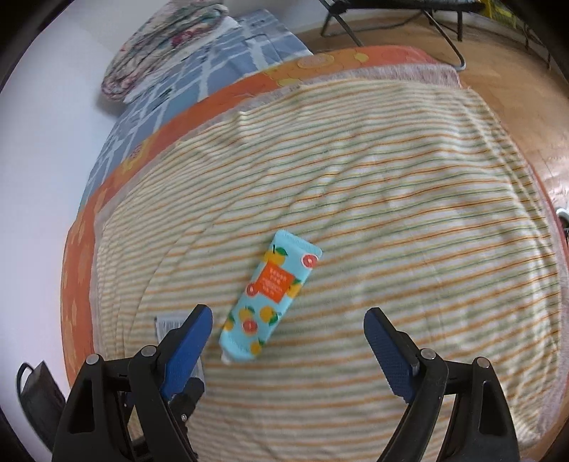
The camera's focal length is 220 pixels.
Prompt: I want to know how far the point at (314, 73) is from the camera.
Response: 0.24 m

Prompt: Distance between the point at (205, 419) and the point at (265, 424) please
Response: 0.06 m

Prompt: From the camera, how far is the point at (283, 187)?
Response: 0.18 m

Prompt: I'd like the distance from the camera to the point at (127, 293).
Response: 0.22 m

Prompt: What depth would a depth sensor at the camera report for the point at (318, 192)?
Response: 0.17 m

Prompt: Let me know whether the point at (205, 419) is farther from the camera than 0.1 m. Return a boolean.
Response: True

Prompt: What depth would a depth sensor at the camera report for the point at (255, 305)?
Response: 0.15 m

